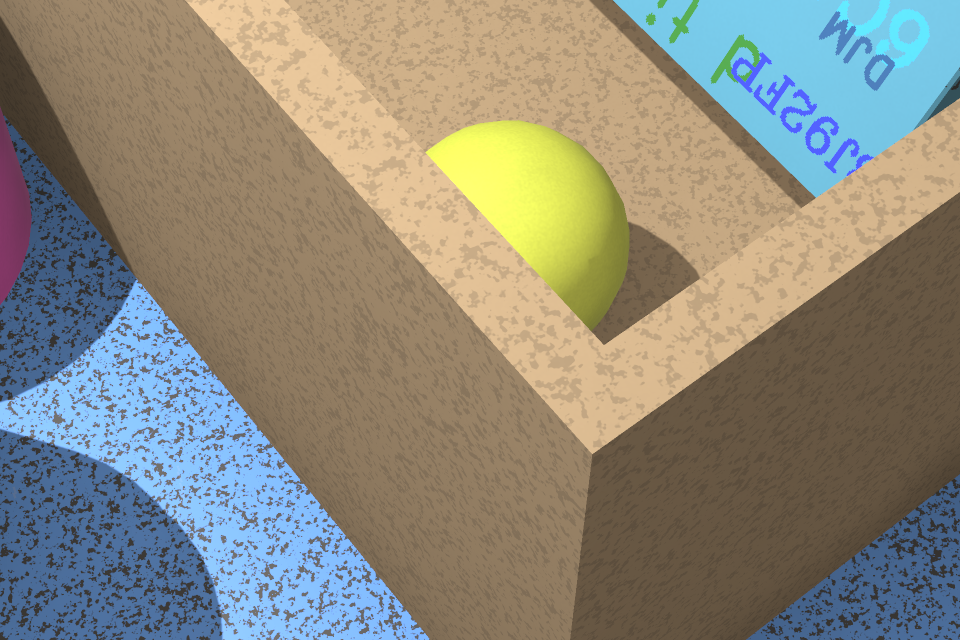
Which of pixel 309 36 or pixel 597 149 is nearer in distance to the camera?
pixel 309 36

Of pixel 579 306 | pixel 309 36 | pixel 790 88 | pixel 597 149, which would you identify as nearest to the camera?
pixel 309 36

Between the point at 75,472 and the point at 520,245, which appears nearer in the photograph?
the point at 520,245

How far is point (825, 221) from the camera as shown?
33.6cm

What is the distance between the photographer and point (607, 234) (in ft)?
1.56

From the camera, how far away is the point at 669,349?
0.32 metres

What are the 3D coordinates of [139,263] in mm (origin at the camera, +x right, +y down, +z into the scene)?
(-85, -14, 515)

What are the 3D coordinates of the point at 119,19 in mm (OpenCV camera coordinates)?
(-71, -59, 401)

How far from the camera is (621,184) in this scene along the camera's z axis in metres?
0.54

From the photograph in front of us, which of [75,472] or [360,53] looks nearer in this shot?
[75,472]

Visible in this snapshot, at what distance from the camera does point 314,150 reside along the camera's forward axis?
0.34 meters

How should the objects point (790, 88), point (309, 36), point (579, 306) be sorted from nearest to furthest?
point (309, 36)
point (790, 88)
point (579, 306)

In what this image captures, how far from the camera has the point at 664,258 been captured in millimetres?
529

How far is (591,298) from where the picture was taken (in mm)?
478

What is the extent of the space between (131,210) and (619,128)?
0.450ft

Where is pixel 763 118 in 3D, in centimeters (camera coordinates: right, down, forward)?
(6.1, -4.3, 44.2)

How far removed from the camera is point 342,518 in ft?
1.59

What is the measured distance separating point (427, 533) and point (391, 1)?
0.645 feet

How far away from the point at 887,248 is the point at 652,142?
8.47 inches

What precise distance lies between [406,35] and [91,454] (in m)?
0.15

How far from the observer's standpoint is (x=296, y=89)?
349 mm

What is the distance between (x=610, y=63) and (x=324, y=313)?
7.43 inches

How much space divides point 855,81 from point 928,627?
137 millimetres
